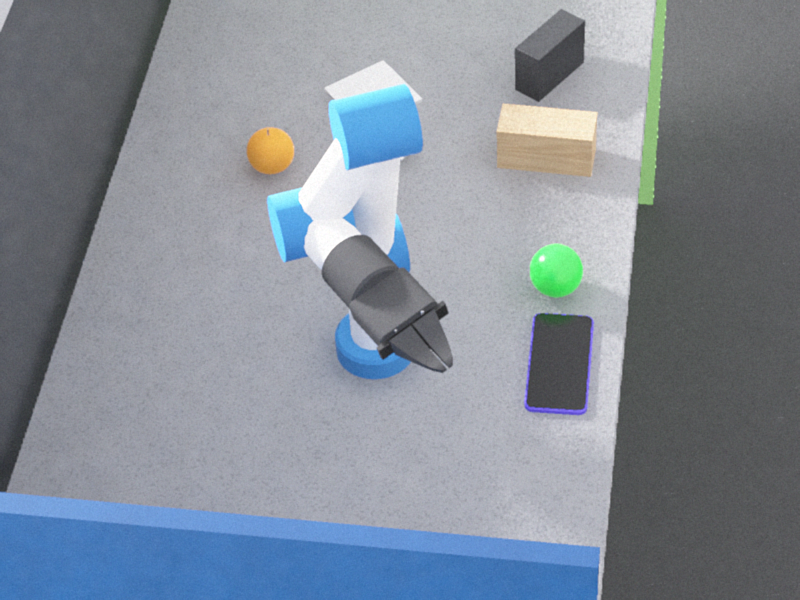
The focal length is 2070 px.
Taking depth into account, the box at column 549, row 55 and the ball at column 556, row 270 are 0.39 m apart.
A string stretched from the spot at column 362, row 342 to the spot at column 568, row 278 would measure 0.27 m.
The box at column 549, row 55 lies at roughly 2.81 m from the camera.
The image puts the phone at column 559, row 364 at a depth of 2.52 m.
